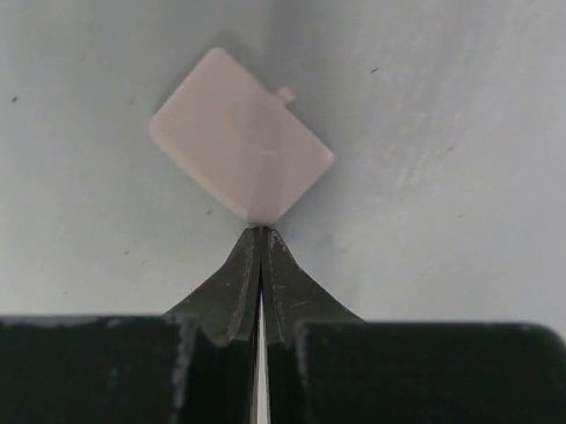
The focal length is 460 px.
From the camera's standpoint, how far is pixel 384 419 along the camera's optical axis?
31 mm

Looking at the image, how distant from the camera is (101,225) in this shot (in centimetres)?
15.6

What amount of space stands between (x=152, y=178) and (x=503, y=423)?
0.132 m

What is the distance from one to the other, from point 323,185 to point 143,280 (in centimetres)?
7.5

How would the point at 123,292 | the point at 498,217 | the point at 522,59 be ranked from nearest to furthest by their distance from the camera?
the point at 522,59 < the point at 498,217 < the point at 123,292

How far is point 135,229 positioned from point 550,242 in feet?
0.450

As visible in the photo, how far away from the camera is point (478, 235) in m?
0.149

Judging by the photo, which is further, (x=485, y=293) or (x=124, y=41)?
(x=485, y=293)

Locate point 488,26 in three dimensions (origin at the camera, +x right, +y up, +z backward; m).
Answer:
(0.056, 0.051, -0.122)

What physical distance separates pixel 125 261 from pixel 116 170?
0.035 metres

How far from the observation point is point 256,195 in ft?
0.484

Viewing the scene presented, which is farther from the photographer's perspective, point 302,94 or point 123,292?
point 123,292

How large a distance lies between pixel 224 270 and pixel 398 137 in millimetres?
67

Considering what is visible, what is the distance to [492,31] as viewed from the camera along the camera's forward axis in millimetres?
123

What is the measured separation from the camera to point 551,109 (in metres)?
0.131

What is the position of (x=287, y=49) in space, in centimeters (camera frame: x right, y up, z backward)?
(0.1, 4.7, -12.8)

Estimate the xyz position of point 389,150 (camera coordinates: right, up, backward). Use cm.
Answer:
(3.2, 1.9, -13.9)

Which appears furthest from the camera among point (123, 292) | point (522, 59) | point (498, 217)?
point (123, 292)

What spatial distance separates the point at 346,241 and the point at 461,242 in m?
0.037

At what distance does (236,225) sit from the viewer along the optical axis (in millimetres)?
153

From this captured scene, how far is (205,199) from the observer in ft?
0.491

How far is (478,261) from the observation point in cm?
15.3

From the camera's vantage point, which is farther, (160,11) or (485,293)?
(485,293)
